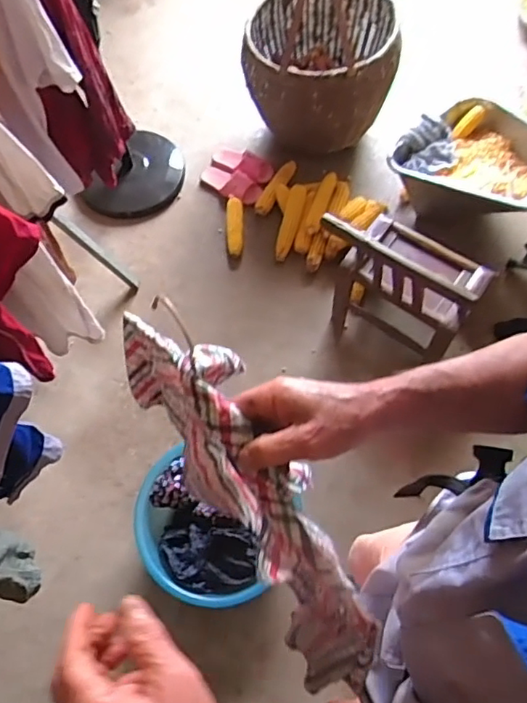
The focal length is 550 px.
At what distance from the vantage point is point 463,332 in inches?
61.41

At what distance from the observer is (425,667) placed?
407 mm

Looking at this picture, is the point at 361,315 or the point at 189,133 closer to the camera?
the point at 361,315

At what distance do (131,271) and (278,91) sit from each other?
71.3 cm

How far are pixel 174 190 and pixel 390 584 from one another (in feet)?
5.305

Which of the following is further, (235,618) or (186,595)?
(235,618)

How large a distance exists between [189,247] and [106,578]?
3.298ft

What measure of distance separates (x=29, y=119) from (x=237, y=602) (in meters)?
1.056

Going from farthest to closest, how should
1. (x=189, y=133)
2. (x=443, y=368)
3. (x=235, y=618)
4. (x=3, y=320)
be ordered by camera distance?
1. (x=189, y=133)
2. (x=235, y=618)
3. (x=3, y=320)
4. (x=443, y=368)

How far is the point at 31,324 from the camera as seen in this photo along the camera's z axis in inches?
39.91

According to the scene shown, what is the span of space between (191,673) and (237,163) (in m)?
1.817

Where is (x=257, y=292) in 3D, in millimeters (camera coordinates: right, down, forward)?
(-19, -184, 1725)

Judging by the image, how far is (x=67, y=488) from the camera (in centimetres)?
150.8

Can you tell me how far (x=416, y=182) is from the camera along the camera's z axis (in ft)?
5.412

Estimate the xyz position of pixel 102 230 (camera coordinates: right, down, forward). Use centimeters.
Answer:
(-54.1, -40.7, 186.5)

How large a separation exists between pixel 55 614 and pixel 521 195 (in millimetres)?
1688

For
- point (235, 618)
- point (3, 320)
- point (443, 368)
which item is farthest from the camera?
point (235, 618)

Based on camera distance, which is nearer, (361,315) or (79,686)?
(79,686)

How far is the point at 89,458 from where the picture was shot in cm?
155.1

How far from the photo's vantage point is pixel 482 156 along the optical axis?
1.654 meters

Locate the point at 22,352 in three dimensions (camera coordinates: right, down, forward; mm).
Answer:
(-367, 2, 844)

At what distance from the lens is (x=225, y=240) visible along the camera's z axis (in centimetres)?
180.2

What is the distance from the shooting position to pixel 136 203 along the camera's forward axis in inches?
73.89
